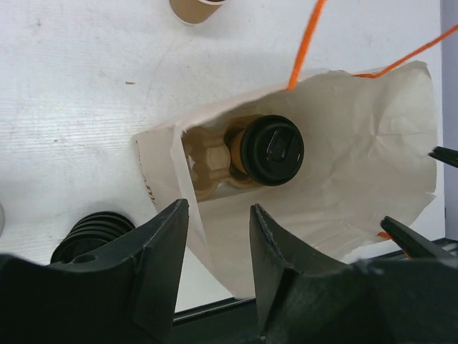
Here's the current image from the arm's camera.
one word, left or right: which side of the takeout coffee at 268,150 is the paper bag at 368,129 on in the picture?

right

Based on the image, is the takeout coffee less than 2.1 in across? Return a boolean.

false

